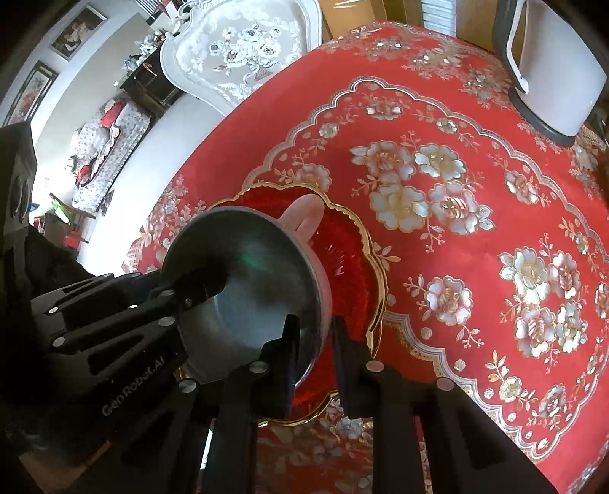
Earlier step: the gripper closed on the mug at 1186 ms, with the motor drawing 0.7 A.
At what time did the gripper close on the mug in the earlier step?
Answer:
The gripper closed on the mug at 1186 ms.
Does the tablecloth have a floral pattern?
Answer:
Yes, it does.
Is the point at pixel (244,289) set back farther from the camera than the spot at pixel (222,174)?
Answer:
no
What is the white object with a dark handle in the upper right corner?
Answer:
It looks like an electric kettle or pitcher.
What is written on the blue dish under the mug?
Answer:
The dish under the mug is red with a gold rim, not blue, and no writing can be seen on it.
